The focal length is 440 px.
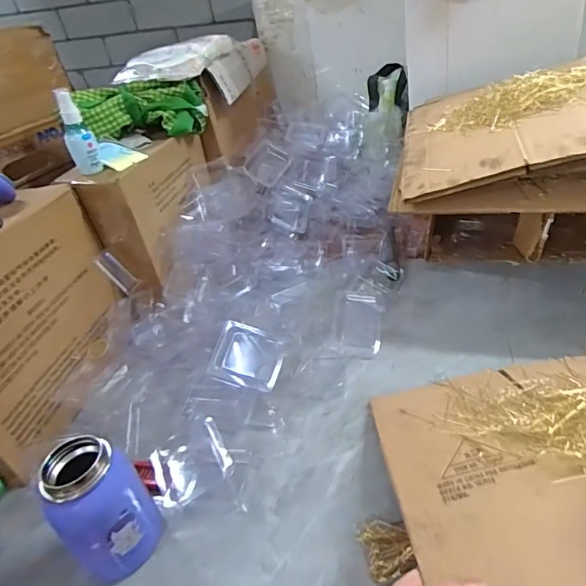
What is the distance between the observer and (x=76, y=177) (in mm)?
695

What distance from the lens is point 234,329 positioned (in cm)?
64.1

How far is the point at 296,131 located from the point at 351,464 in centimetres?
63.7

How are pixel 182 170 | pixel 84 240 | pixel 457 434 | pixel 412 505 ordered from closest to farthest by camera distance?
pixel 412 505, pixel 457 434, pixel 84 240, pixel 182 170

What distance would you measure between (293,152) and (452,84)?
38.7 cm

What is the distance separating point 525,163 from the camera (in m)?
0.539

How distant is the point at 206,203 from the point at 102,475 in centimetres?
51.9

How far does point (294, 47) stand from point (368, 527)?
1.038 m

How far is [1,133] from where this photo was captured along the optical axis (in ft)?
2.578

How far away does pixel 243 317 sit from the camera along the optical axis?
29.59 inches

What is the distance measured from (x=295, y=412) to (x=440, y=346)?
23.5cm

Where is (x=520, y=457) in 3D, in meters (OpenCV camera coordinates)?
(0.214, 0.150, 0.410)

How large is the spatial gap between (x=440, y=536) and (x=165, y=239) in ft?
1.942

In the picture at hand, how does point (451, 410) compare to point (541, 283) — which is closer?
point (451, 410)

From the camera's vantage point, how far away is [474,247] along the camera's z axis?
2.701 ft

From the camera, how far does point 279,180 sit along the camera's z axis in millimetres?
839

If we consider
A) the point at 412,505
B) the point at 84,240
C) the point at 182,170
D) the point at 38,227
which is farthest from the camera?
the point at 182,170

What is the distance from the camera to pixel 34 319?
621mm

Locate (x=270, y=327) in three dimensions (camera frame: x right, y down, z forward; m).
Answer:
(-0.030, 0.050, 0.738)

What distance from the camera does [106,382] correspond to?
677 mm

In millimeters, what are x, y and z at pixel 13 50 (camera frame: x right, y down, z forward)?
(-473, -422, 781)

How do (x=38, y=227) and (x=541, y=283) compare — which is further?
(x=541, y=283)

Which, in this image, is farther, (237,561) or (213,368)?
(213,368)
